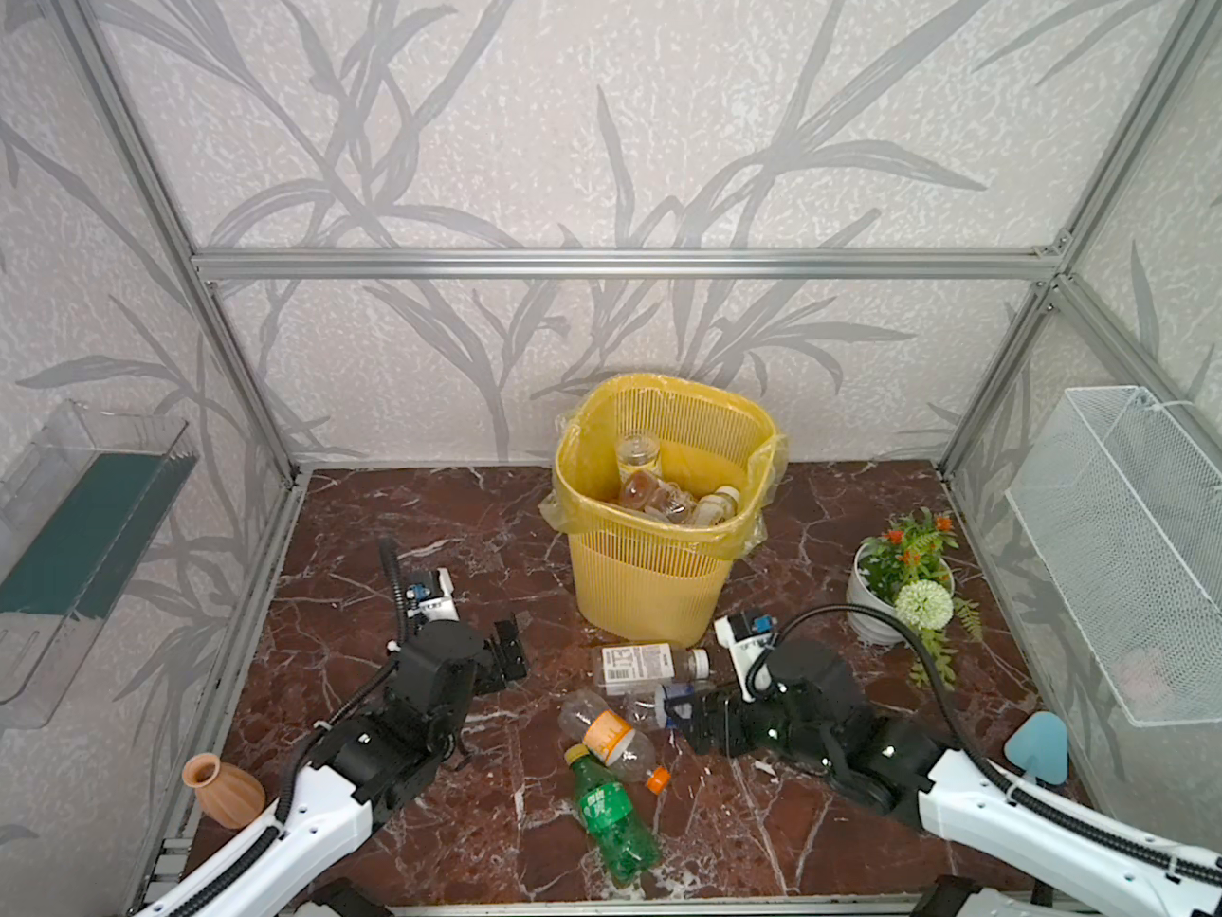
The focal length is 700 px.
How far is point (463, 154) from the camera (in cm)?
87.1
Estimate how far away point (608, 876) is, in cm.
80.5
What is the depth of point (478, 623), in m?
1.033
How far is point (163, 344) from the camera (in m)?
0.935
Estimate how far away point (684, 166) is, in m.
0.885
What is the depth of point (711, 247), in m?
0.964
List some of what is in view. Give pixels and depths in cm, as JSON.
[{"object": "orange white milk tea bottle", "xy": [715, 509], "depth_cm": 92.9}, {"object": "yellow slatted waste bin", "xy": [644, 576], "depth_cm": 84.3}, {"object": "green soda bottle", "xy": [631, 854], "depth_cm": 77.3}, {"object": "small terracotta vase", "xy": [221, 787], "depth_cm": 76.8}, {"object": "yellow plastic bin liner", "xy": [681, 456], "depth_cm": 99.9}, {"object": "white wire mesh basket", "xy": [1172, 610], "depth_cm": 78.9}]
